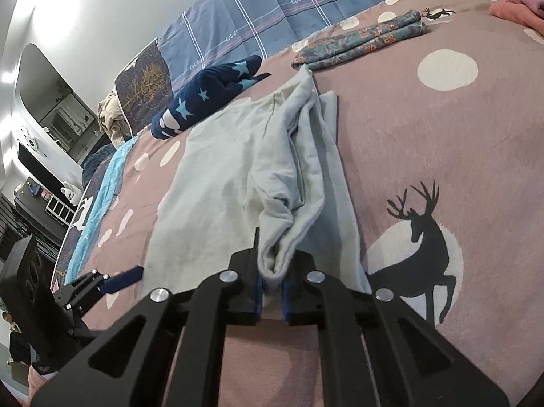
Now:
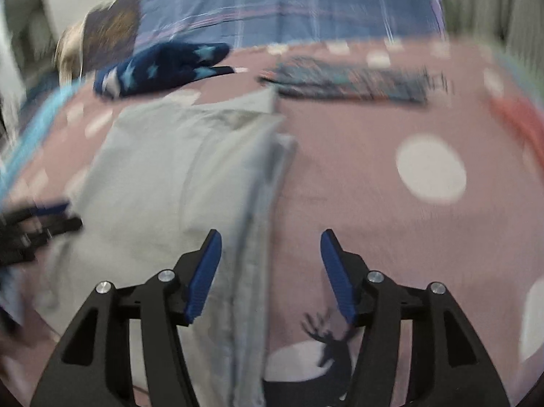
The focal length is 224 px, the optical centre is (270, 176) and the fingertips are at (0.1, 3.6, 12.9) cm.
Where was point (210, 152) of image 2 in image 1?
[275, 124]
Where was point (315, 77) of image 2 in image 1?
[334, 47]
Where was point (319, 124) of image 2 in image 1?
[351, 77]
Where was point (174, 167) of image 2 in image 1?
[247, 149]
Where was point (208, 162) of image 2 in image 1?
[276, 131]
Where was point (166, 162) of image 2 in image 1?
[242, 147]
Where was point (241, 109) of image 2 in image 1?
[287, 87]
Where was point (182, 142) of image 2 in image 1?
[248, 130]
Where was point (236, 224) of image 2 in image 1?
[310, 161]
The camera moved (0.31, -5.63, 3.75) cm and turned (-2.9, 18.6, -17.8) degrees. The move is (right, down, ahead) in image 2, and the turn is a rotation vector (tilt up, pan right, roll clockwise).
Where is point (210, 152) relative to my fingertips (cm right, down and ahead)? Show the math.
In image 1: (275, 124)
Lens distortion: small
Corrected for the turn = (275, 124) rotated by (2.9, -18.6, 17.8) degrees = (220, 103)
Shift in y = 103 − 152 = -49 px
Pixels from centre = 103 − 176 = -73 px
Depth = (focal length × move down − pixels from centre × move ahead) ÷ shift = (224 × (-5.63) − (-73) × 3.75) ÷ (-49) = (-1261.12 − (-273.75)) ÷ (-49) = -987.37 ÷ (-49) = 20.2 cm
Right of the camera = (x − centre x) × depth ÷ focal length = (210 − 270) × 20.2 ÷ 224 = -5.4 cm
Down from the camera = (y − centre y) × depth ÷ focal length = (152 − 176) × 20.2 ÷ 224 = -2.2 cm
From the fingertips = (right, down, depth) − fingertips = (-5.4, -2.2, 20.2) − (0.1, 3.6, 12.9) = (-5.5, -5.8, 7.3) cm
Would the fingertips close on that exact spot? no
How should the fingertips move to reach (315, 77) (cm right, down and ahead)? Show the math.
In image 1: (334, 47)
Lens distortion: too large to triangulate
Depth by eye ≈ 25.8 cm
Right of the camera ≈ 5.7 cm
Down from the camera ≈ -12.5 cm
From the fingertips = (right, down, depth) − fingertips = (5.7, -12.5, 25.8) − (0.1, 3.6, 12.9) = (5.6, -16.1, 12.9) cm
Would the fingertips close on that exact spot? no
